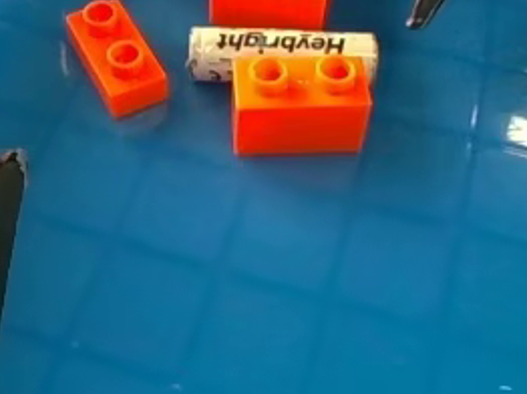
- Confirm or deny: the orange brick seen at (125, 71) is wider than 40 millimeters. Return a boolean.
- false
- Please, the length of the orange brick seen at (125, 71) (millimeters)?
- Roughly 31 millimeters at its longest.
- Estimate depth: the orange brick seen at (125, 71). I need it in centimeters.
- That's 19.0 centimeters.
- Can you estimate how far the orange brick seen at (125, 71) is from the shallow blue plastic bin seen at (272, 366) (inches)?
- Estimated: 3.0 inches.
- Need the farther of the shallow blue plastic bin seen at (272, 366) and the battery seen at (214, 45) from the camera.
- The battery, by depth.
